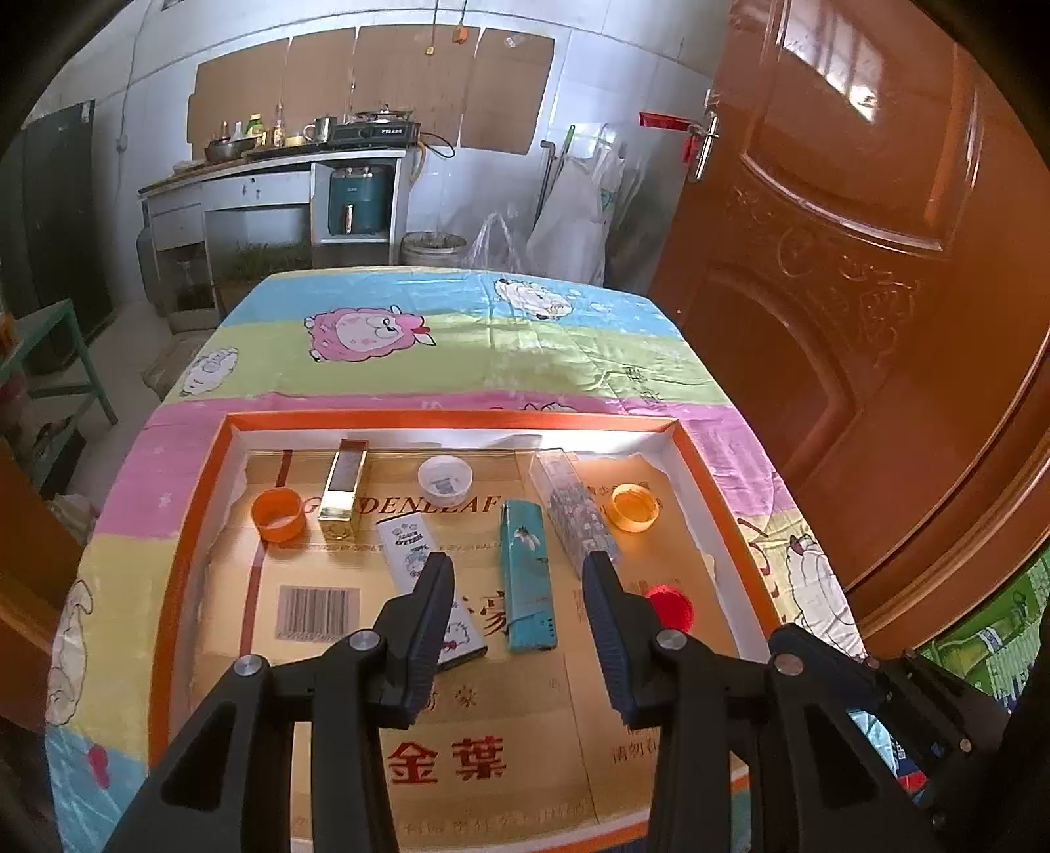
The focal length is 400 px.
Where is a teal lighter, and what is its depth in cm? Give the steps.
Position in the image: (525, 578)
Endpoints: (501, 577), (549, 572)
Span in pixels = √((549 - 501)² + (577 - 572)²) = 48 px
Real span ≈ 2.3 cm
Distance from the camera = focal length · real span / span in pixels = 400 · 2.3 / 48 = 19.2 cm
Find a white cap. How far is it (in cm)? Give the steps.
Position in the image: (445, 476)
Endpoints: (417, 481), (473, 481)
Span in pixels = 473 - 417 = 56 px
Real span ≈ 3.1 cm
Distance from the camera = focal length · real span / span in pixels = 400 · 3.1 / 56 = 22.1 cm
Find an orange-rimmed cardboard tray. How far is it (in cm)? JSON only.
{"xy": [197, 525], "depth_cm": 15.6}
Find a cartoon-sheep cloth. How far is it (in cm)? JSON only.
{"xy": [525, 342], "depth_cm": 36.5}
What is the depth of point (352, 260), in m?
1.389
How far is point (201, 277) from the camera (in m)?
1.226
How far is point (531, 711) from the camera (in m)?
0.152
